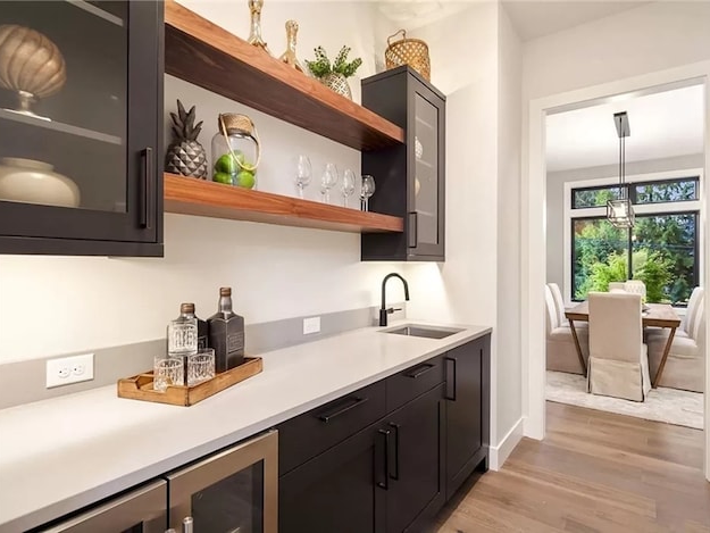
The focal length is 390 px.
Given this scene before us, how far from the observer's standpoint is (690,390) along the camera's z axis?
3.95m

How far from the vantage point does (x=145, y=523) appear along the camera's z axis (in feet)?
2.53

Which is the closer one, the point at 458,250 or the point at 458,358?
the point at 458,358

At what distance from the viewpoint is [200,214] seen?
4.95ft

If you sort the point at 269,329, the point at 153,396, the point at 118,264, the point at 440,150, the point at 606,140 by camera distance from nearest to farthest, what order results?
the point at 153,396, the point at 118,264, the point at 269,329, the point at 440,150, the point at 606,140

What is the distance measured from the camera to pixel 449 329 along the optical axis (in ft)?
8.29

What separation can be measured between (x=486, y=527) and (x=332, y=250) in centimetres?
163

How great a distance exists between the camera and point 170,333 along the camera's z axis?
1.29 metres

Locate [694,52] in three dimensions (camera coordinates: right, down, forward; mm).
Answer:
(2137, -1344, 2449)

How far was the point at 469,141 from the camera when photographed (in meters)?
2.63

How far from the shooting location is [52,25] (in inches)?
36.3

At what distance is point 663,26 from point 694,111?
2195 millimetres

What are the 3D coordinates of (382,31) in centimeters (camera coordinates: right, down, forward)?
(20, -168, 280)

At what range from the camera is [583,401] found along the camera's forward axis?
12.1ft

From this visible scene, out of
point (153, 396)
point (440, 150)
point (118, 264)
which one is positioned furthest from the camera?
point (440, 150)

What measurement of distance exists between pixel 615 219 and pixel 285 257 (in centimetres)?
445

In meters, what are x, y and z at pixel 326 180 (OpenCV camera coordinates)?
(-0.15, -0.44, 2.01)

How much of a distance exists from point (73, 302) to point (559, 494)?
8.40ft

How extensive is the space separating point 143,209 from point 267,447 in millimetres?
698

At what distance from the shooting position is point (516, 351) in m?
2.95

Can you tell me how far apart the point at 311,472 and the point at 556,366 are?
440 centimetres

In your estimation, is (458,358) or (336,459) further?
(458,358)

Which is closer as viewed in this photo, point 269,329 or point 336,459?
point 336,459
